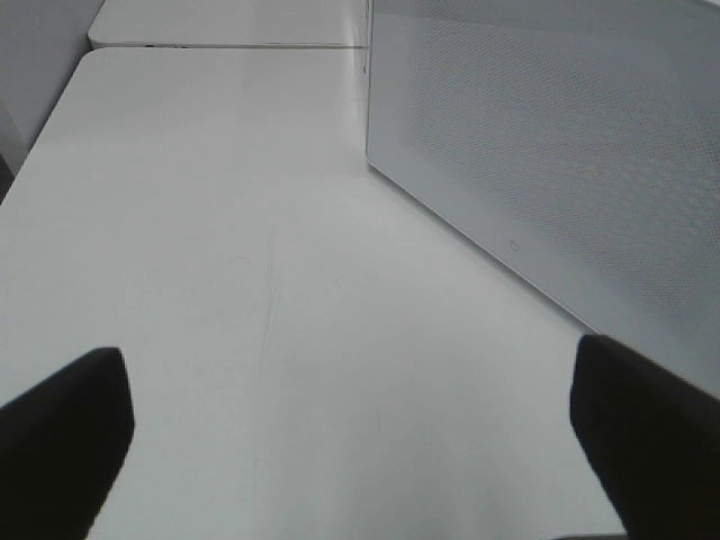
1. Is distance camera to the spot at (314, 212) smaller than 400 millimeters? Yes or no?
No
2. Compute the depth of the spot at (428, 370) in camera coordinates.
Depth: 40.9 centimeters.
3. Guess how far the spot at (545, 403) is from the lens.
The depth is 39.3 centimeters.
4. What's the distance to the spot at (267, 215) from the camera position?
Somewhere near 51.7 centimeters.
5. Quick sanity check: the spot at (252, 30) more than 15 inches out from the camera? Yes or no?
Yes
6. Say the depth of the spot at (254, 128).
I'd say 60.7 centimeters.
